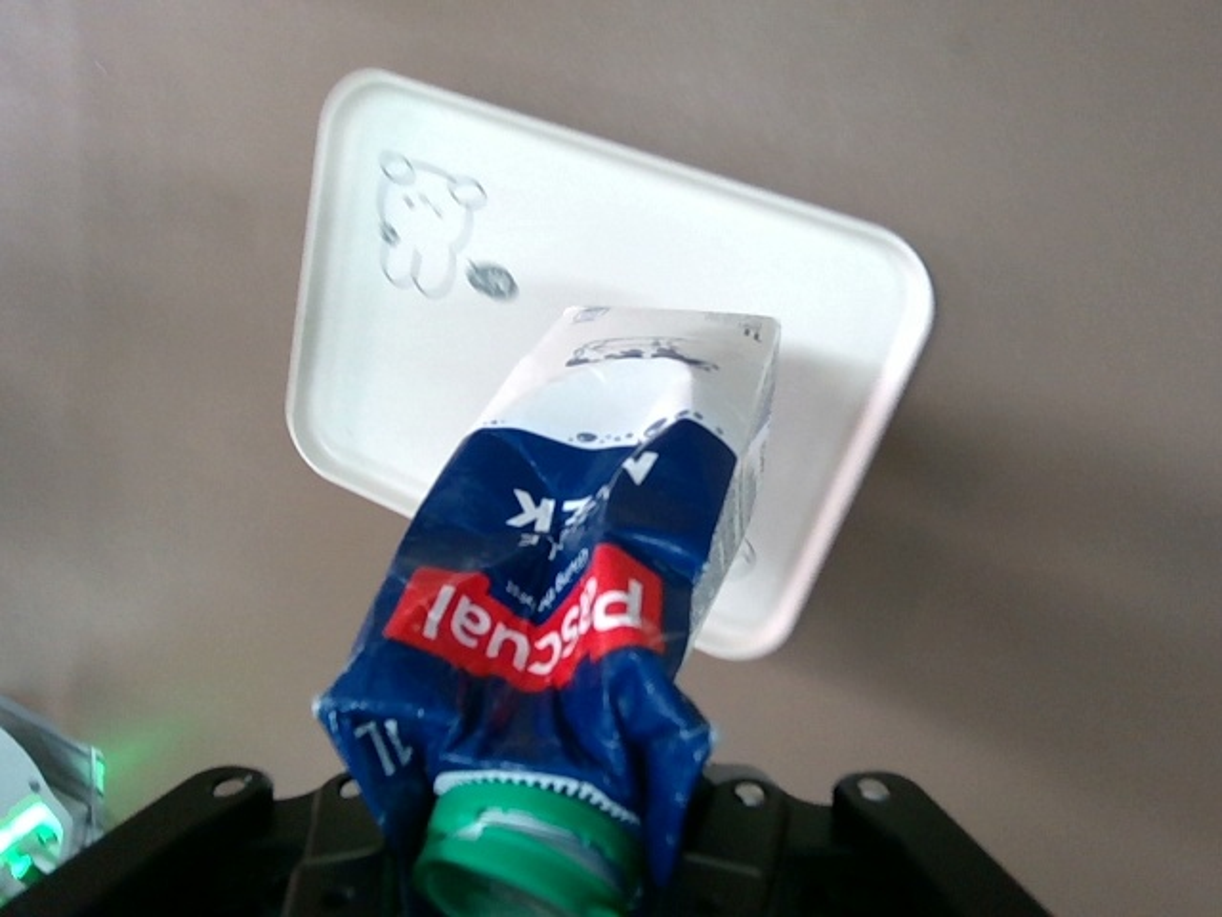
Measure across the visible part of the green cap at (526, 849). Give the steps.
True size ≈ 2.8 cm
Endpoints: (422, 849), (638, 849)
Apparent size = 638 − 422 = 216 px
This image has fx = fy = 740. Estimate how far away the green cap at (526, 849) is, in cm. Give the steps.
Distance from the camera = focal length × true size ÷ apparent size = 740 × 2.8 ÷ 216 = 9.6 cm
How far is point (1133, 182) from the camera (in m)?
0.28
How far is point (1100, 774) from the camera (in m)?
0.35
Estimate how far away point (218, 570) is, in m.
0.51
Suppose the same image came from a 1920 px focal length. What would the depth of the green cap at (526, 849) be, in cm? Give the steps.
Distance from the camera = focal length × true size ÷ apparent size = 1920 × 2.8 ÷ 216 = 24.9 cm
